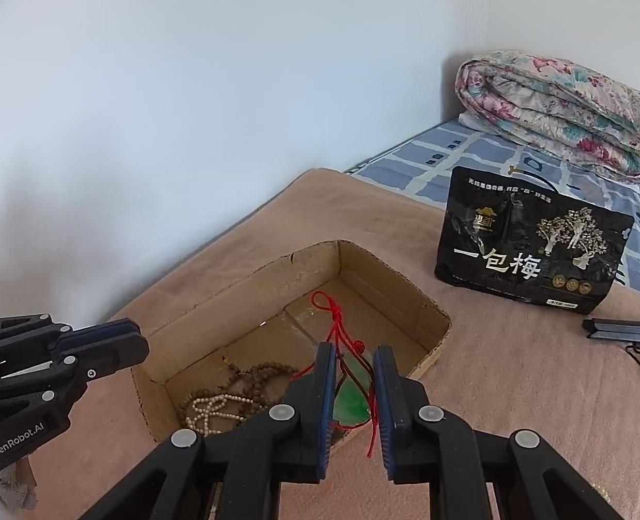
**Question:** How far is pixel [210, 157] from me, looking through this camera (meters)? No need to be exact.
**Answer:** 0.42 m

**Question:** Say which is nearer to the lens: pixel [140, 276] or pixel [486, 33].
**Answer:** Pixel [140, 276]

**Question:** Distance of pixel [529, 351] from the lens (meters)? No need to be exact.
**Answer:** 0.29 m

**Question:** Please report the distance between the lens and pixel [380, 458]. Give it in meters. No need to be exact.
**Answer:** 0.23 m

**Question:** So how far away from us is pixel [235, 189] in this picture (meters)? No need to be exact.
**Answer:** 0.48 m

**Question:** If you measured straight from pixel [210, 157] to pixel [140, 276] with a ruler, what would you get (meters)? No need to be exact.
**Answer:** 0.20 m

